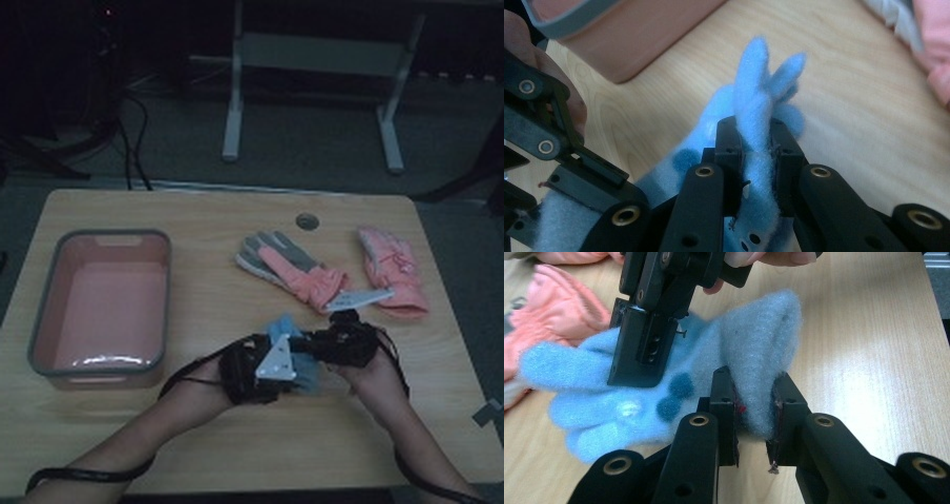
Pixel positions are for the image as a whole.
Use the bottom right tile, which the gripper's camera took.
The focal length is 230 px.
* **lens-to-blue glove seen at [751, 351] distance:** 88 millimeters.
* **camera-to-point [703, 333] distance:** 125 millimeters.
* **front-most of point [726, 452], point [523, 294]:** Point [726, 452].
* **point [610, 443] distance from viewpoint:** 101 millimeters.
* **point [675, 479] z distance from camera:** 49 millimeters.
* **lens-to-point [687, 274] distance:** 91 millimeters.
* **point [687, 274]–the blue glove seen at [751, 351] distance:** 40 millimeters.
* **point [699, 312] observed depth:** 221 millimeters.
